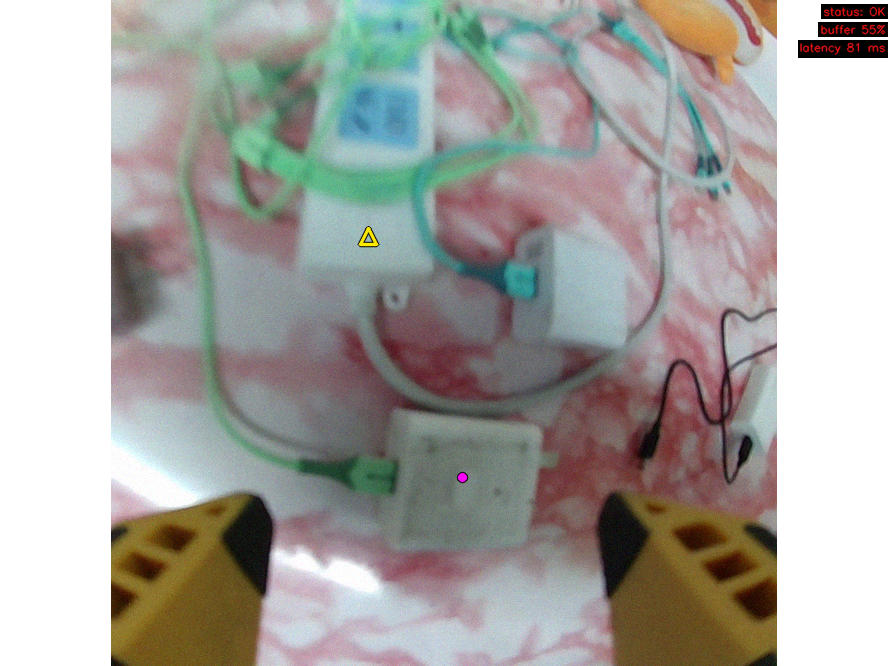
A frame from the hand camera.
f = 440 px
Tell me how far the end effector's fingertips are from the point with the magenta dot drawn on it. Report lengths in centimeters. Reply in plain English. Distance is 6.4 cm.
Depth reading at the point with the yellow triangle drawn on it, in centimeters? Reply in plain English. Its depth is about 15.5 cm.
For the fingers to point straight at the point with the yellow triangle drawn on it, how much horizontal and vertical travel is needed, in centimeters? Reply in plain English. Move 2.7 cm to the left and 3.9 cm up to align with the point with the yellow triangle drawn on it.
